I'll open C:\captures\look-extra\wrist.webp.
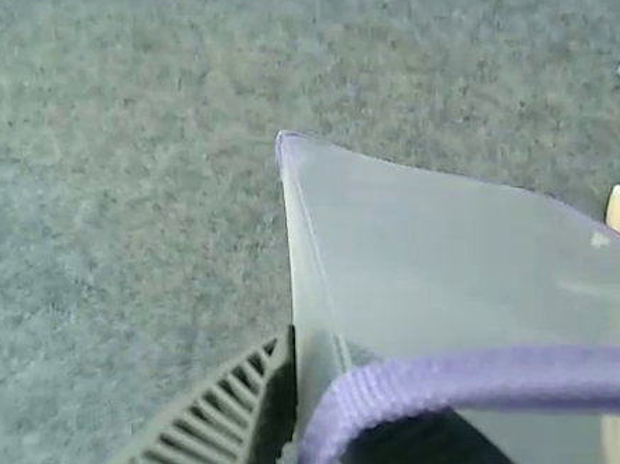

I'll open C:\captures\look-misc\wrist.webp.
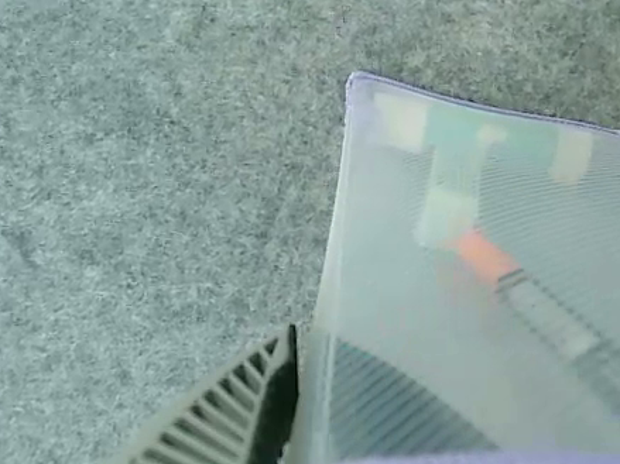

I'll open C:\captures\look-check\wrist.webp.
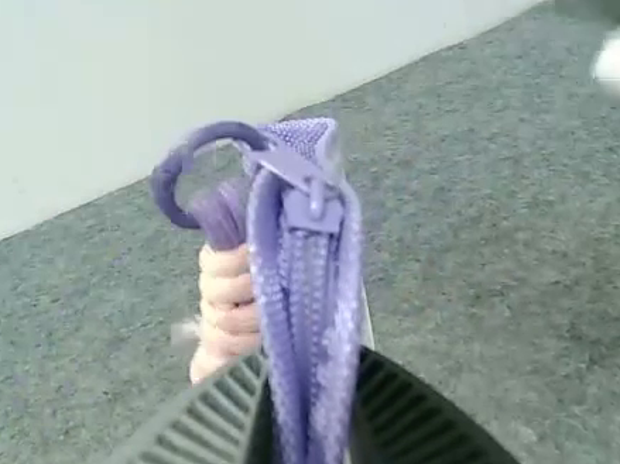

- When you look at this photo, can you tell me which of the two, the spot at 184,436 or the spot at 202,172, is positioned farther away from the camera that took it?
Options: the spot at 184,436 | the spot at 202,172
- the spot at 202,172
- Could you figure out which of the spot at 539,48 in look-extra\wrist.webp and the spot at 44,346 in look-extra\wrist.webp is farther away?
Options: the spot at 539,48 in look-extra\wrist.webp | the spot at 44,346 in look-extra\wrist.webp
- the spot at 539,48 in look-extra\wrist.webp
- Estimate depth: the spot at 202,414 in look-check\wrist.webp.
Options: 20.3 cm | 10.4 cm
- 10.4 cm
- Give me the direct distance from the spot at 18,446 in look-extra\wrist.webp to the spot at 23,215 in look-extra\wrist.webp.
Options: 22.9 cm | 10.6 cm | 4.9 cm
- 10.6 cm
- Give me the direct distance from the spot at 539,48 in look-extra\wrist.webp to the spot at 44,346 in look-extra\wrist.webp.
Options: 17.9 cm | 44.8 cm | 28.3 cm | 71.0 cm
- 28.3 cm
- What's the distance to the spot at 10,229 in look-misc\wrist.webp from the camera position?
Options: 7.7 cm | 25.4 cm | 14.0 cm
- 25.4 cm
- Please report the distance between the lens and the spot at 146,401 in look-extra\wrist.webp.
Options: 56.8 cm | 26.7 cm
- 26.7 cm
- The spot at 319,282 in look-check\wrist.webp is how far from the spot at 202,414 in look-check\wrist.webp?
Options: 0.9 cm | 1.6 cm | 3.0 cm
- 3.0 cm
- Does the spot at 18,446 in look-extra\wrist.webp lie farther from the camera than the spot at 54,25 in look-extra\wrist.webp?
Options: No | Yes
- No
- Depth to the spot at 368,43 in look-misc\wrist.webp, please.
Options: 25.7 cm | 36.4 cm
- 25.7 cm
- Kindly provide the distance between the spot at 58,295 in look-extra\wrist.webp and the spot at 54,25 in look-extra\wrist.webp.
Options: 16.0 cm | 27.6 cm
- 16.0 cm
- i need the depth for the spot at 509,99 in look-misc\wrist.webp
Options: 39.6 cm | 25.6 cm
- 25.6 cm
